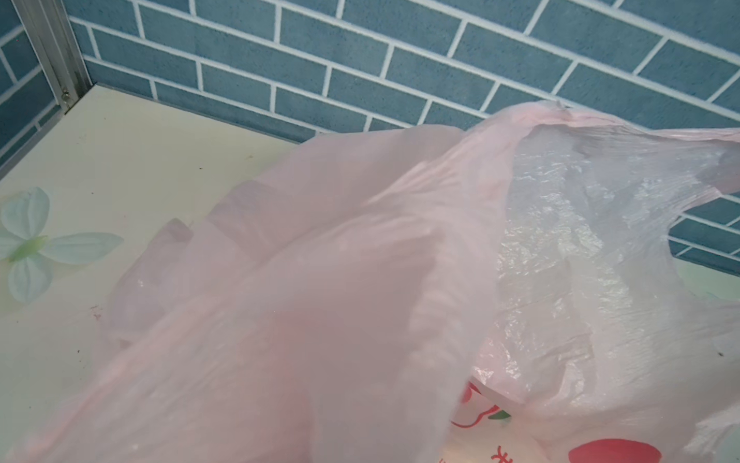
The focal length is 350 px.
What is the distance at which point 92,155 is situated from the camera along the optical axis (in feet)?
1.20

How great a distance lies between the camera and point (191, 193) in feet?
1.21

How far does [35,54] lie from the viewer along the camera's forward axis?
39.7 centimetres

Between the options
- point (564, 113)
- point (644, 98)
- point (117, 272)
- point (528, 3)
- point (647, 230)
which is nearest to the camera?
point (564, 113)

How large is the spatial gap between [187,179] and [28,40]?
0.23 meters

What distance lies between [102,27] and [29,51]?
0.08 meters

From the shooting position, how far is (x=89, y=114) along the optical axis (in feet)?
1.31

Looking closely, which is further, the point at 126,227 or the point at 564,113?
the point at 126,227

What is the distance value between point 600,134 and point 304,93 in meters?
0.35

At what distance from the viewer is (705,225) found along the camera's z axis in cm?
54.9

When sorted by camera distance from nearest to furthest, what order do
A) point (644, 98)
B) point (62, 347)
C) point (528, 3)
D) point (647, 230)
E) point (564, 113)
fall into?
point (564, 113) < point (647, 230) < point (62, 347) < point (528, 3) < point (644, 98)

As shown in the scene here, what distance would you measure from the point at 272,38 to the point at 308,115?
0.09 m

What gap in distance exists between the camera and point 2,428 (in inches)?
8.14

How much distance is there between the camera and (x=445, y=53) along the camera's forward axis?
40.7cm

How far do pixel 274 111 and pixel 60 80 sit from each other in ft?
0.84

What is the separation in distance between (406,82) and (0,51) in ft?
1.42

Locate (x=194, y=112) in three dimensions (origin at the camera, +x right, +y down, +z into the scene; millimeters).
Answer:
(-237, -146, 467)

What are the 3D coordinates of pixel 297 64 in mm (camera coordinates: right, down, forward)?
(-88, -180, 423)

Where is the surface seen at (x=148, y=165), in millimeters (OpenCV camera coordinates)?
(-244, -66, 374)

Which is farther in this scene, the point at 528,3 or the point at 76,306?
the point at 528,3

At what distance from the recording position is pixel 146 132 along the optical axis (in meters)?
0.40

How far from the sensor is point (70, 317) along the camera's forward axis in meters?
0.26
